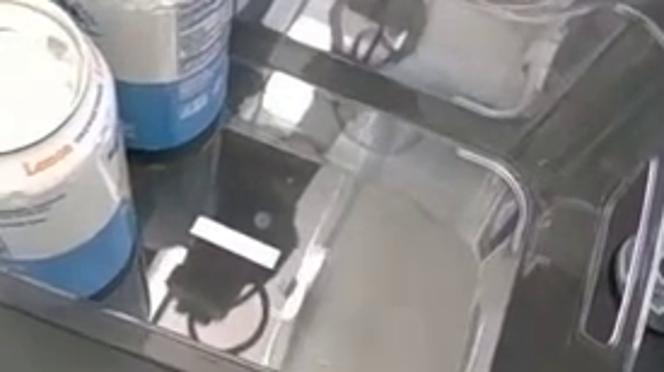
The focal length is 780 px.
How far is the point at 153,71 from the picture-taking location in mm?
286

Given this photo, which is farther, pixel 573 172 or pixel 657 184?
pixel 573 172

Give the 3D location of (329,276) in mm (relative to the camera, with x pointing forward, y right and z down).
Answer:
(340, -1, 40)

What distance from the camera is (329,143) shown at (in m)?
0.368

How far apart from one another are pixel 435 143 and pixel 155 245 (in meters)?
0.139

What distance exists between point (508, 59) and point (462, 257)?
0.087m

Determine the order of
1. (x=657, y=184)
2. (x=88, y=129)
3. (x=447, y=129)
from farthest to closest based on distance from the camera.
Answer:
(x=447, y=129) → (x=657, y=184) → (x=88, y=129)

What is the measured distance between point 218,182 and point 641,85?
17.6cm

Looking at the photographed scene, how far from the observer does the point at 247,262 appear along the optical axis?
13.25 inches

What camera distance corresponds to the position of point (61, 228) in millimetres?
248

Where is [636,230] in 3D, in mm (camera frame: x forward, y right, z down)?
(263, 101, 15)

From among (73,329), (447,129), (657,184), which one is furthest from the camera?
(447,129)

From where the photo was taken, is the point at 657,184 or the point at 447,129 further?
the point at 447,129

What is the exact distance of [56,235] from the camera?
0.816 ft

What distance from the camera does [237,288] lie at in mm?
331

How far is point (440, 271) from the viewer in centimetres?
35.0

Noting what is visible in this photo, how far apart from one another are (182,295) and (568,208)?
0.171m

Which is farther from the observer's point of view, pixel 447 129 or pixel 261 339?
pixel 447 129

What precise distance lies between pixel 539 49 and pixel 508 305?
0.360ft

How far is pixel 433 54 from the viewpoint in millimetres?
397

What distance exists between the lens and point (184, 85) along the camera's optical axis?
306 mm

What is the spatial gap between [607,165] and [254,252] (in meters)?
0.149

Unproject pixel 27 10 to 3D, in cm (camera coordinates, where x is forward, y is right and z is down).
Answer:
(22.9, -8.7, -5.0)
